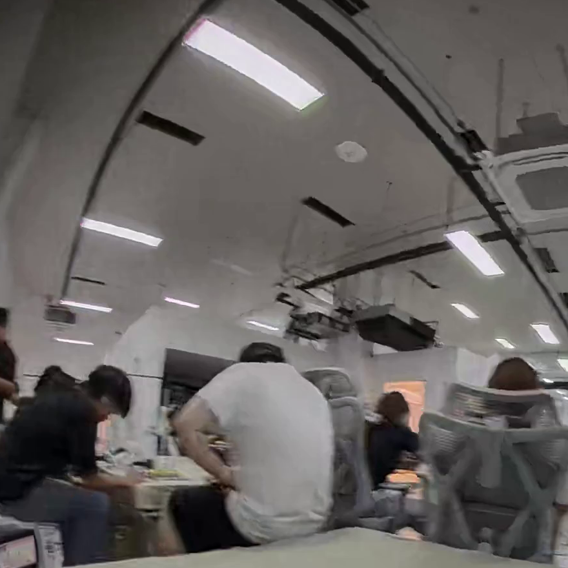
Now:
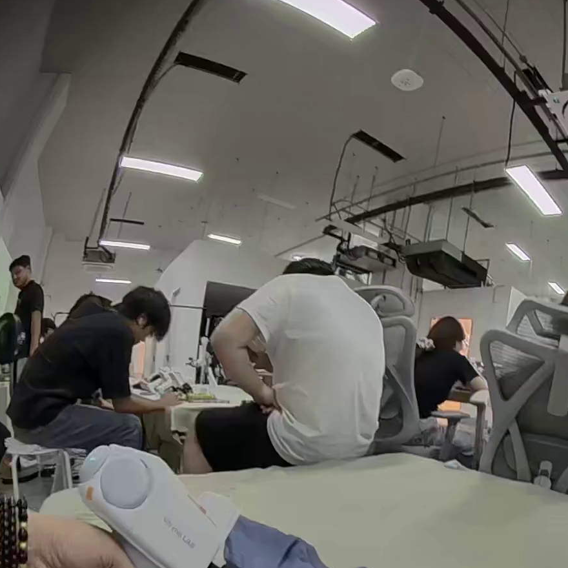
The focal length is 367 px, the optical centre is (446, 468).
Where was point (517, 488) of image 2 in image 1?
[462, 555]
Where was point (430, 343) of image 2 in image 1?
[378, 417]
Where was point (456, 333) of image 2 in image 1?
[401, 406]
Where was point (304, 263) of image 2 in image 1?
[256, 348]
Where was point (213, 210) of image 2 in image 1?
[171, 273]
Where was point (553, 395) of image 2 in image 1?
[484, 469]
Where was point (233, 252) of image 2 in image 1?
[190, 317]
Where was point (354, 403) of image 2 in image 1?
[307, 483]
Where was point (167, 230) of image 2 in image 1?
[126, 291]
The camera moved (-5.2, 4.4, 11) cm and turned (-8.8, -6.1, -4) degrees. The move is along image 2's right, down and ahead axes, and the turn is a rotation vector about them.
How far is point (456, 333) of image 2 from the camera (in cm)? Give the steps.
Same point in image 1: (401, 406)
Lens distortion: too large to triangulate
Depth ≈ 189.4 cm
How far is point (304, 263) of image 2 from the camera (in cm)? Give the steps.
Same point in image 1: (256, 348)
Lens distortion: too large to triangulate
Depth ≈ 116.1 cm
